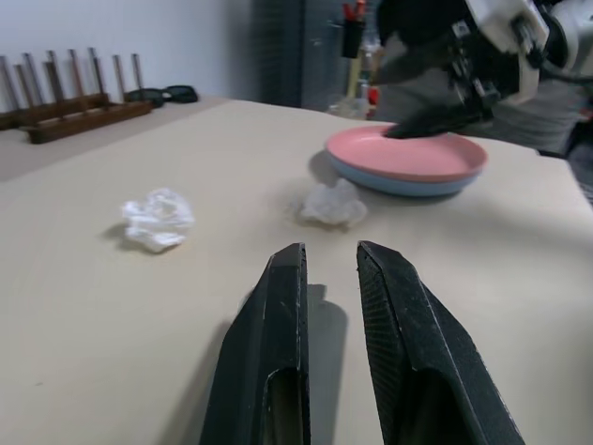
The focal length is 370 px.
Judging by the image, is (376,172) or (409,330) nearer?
(409,330)

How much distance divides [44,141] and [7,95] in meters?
0.129

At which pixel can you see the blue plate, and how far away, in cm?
[372, 180], 40.3 cm

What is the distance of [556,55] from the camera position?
281 millimetres

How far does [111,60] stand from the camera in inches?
28.38

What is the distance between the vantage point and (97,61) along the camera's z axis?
67.9 centimetres

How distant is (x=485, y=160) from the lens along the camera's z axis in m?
0.431

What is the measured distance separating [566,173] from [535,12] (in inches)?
16.10

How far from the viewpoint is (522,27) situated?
236 millimetres

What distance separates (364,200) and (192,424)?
0.278m

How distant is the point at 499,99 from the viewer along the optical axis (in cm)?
26.7

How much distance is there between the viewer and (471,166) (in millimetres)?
456

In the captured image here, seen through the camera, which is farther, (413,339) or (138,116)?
(138,116)

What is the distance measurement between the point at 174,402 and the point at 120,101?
2.353ft

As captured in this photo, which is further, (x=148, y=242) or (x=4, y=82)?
(x=4, y=82)

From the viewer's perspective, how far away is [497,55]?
0.840ft

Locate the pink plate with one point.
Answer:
(409, 155)

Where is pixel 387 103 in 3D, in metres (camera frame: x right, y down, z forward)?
(0.208, -0.273, 0.850)

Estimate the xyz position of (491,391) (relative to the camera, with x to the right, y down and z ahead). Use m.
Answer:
(0.030, 0.026, 0.057)
